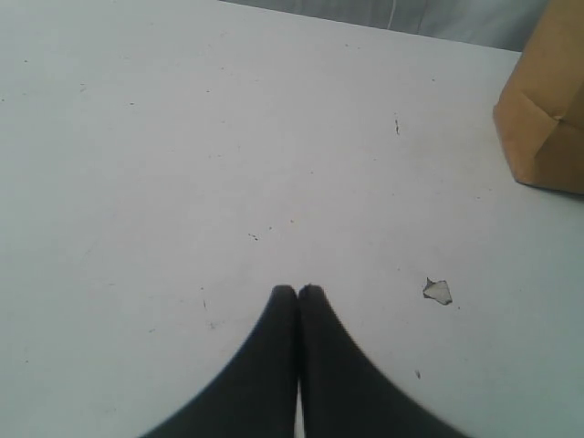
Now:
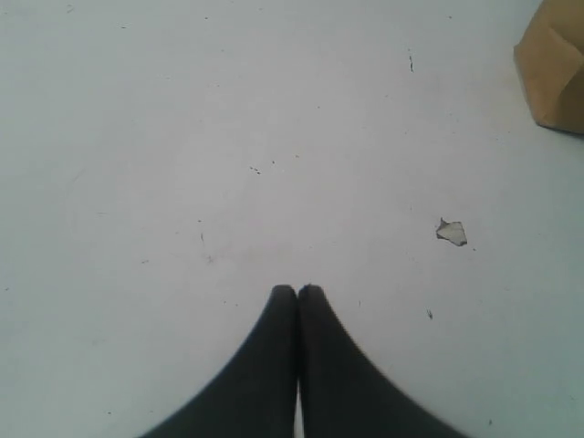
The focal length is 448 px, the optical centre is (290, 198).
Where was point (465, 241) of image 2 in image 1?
[450, 300]
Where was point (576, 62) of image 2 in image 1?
[548, 126]
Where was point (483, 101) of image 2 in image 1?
[465, 161]
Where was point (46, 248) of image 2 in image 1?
[62, 321]
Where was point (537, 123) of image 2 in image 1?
[516, 181]
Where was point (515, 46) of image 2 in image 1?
[494, 107]
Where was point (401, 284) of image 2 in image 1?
[390, 344]
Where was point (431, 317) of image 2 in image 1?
[419, 376]
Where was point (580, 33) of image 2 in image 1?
[549, 100]
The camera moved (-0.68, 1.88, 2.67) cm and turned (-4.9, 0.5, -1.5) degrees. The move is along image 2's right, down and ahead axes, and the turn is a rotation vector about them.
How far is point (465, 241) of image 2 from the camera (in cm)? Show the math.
Match in image 1: (450, 300)
Lens distortion: small
Without the rotation = (450, 300) rotated by (4.9, -0.5, 1.5) degrees = (441, 264)
Shift in x = 441 - 465 = -24 px
Pixels from centre = 441 - 290 = 151 px
Depth = (focal length × move right - pixels from centre × move ahead) / shift = (448 × (-0.68) - 151 × 2.67) / (-24) = (-304.64 - 403.17) / (-24) = -707.81 / (-24) = 29.5 cm
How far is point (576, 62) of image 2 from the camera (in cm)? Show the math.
Match in image 1: (548, 126)
Lens distortion: small
Without the rotation = (548, 126) rotated by (4.9, -0.5, 1.5) degrees = (549, 93)
Shift in y = 93 - 62 = 31 px
Pixels from centre = 93 - 198 = -105 px
Depth = (focal length × move down - pixels from centre × move ahead) / shift = (448 × 1.88 - (-105) × 2.67) / 31 = (842.24 - (-280.35)) / 31 = 1122.59 / 31 = 36.2 cm
